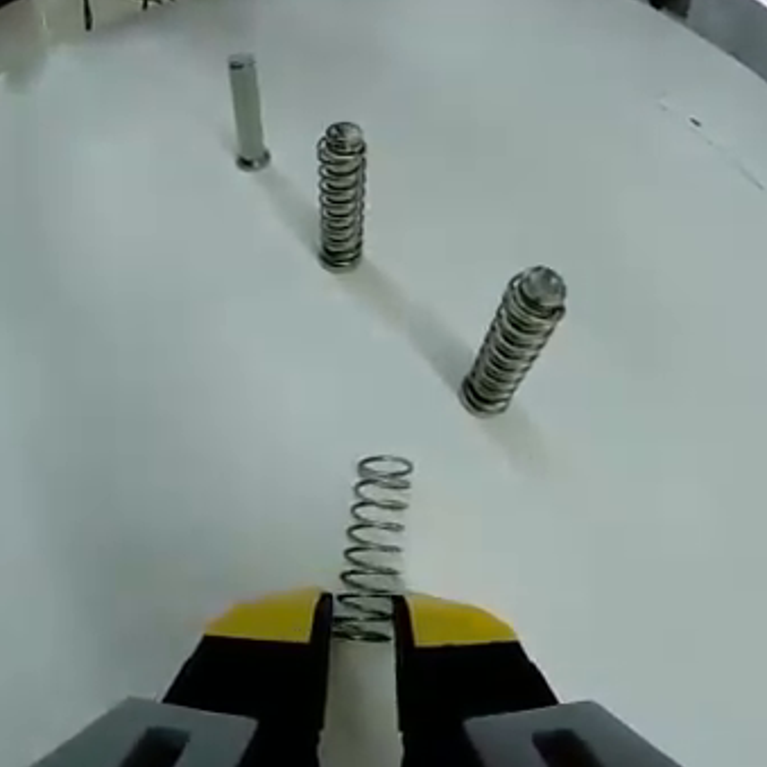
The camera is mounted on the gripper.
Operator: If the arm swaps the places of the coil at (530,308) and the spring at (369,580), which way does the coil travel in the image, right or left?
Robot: left
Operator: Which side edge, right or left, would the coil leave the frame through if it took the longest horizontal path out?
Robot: left
